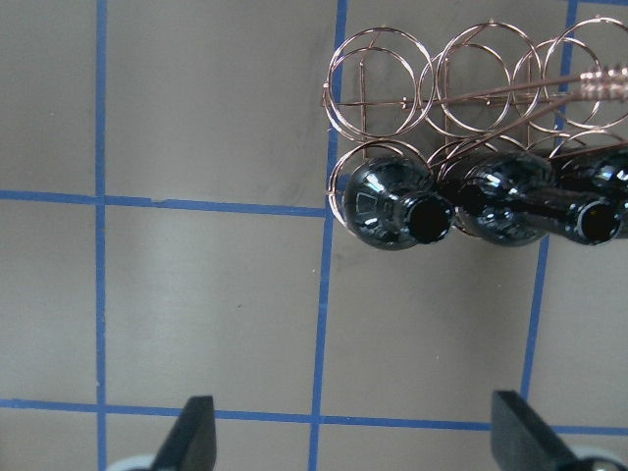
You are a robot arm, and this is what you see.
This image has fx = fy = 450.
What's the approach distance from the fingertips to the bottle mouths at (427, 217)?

8.9 centimetres more.

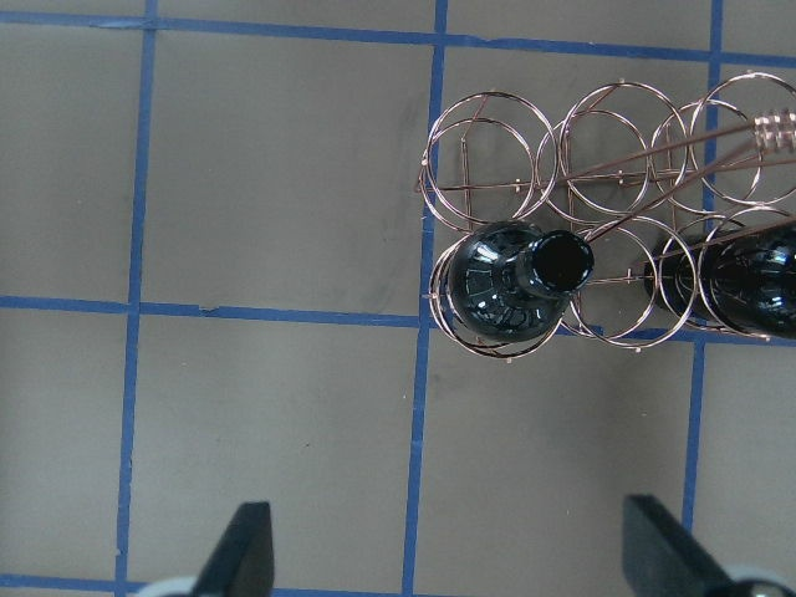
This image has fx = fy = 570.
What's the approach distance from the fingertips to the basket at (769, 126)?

2.6 centimetres more.

